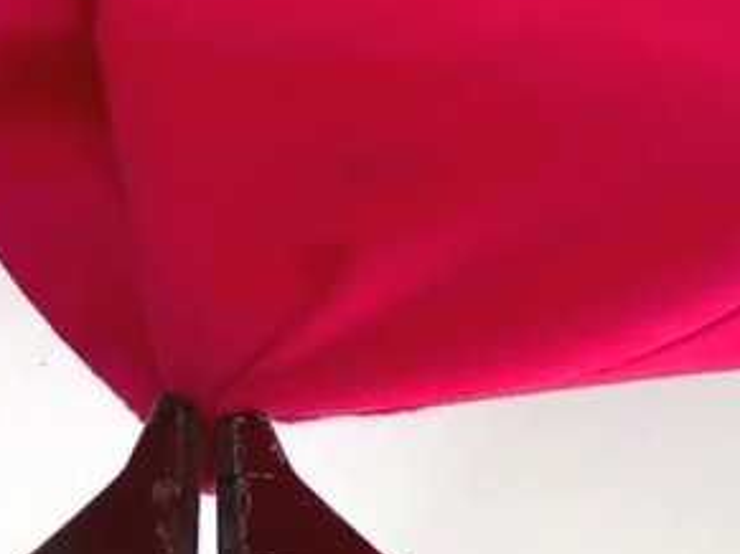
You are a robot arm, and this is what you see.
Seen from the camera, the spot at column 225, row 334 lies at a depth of 14.4 cm.
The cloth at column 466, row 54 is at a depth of 19.1 cm.
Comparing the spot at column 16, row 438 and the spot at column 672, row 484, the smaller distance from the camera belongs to the spot at column 16, row 438.
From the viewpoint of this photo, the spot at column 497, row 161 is 19.4 cm away.
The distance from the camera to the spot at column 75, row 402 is 22.1 cm.
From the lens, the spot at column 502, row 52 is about 19.3 cm away.
